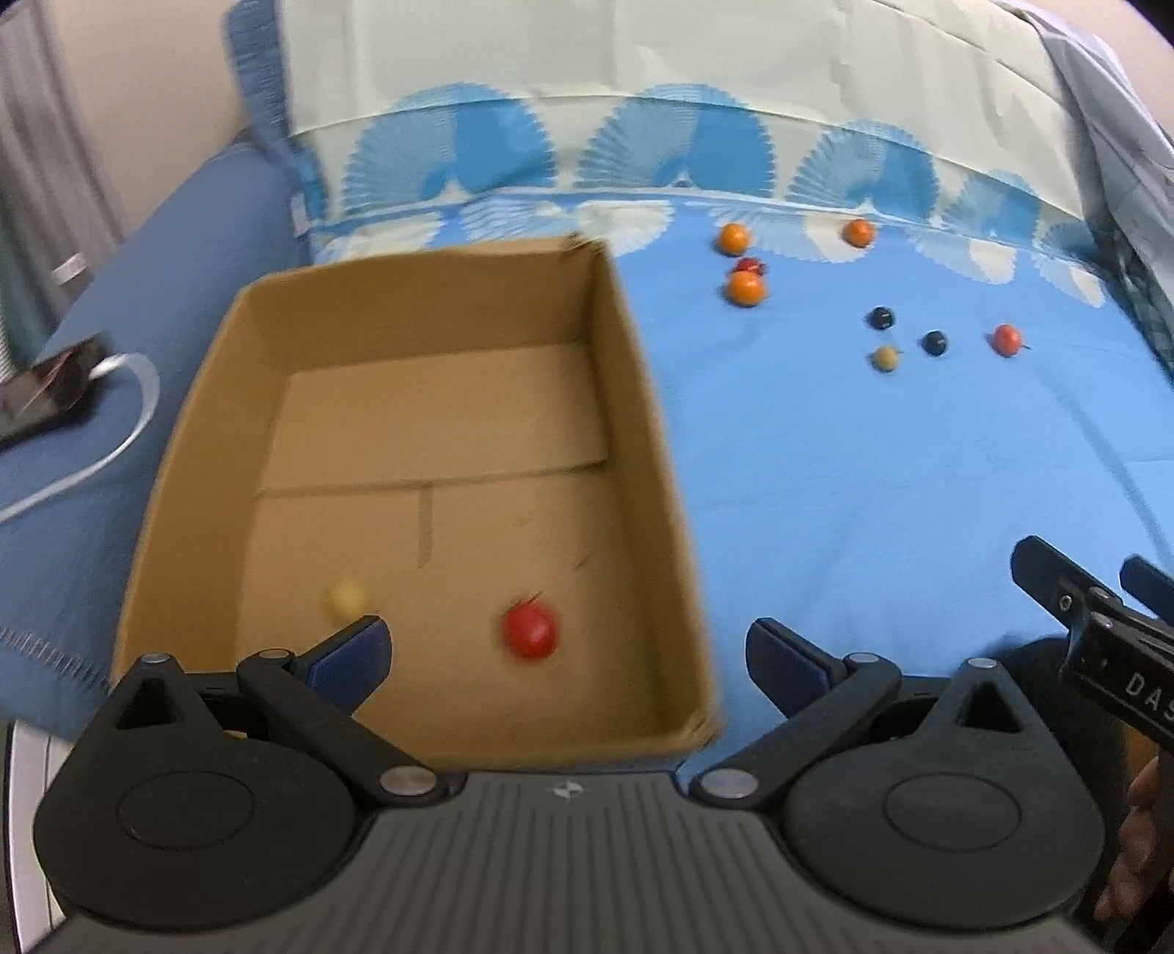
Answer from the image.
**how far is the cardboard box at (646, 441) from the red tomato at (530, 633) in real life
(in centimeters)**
12.0 centimeters.

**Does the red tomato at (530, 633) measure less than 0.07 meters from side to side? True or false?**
True.

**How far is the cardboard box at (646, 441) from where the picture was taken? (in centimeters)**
28.5 centimeters.

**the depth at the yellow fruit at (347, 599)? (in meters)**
0.301 meters.

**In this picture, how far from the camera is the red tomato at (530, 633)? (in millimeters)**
287 millimeters.

